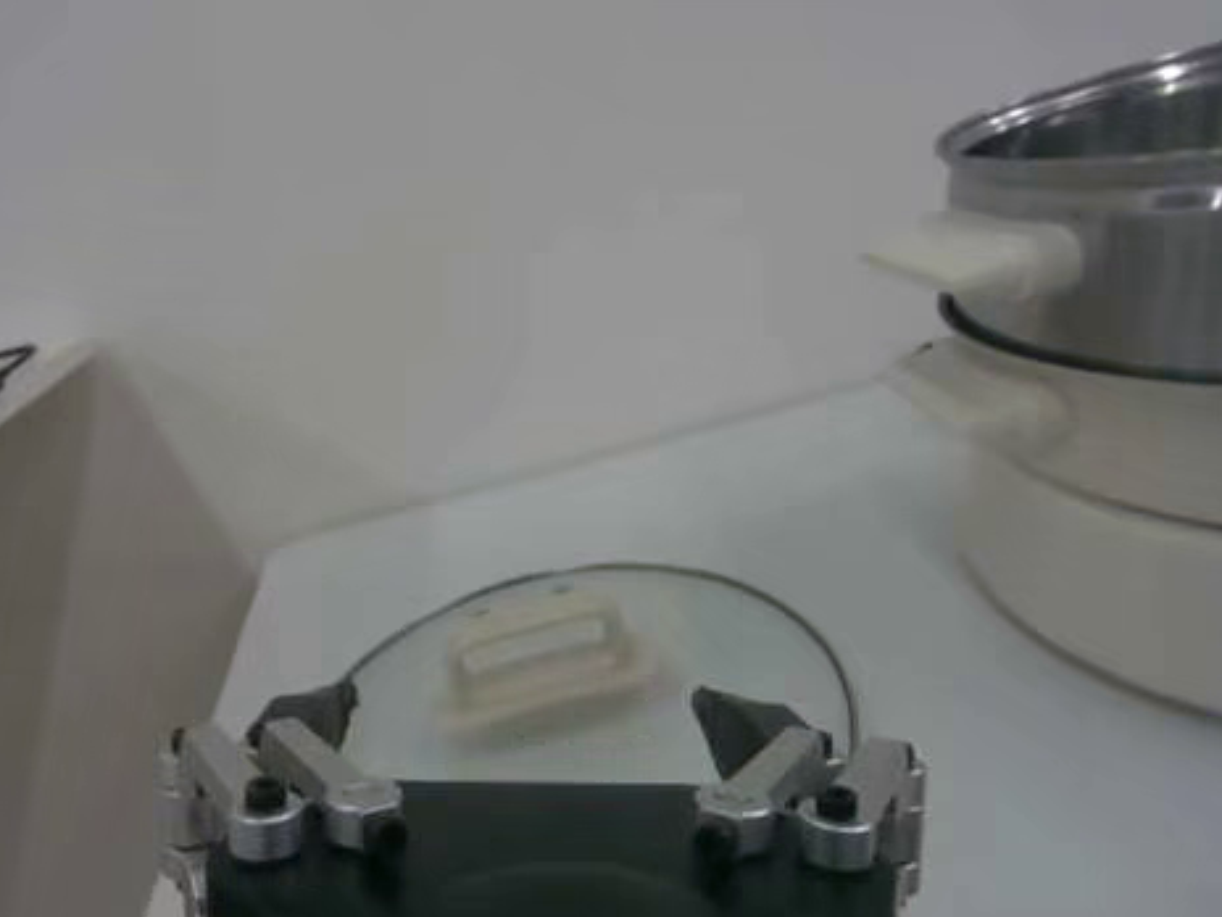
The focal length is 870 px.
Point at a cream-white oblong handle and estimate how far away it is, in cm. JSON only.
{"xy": [978, 256], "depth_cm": 31.7}
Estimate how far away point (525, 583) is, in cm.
56.1
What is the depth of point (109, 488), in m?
0.712
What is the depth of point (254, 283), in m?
0.653
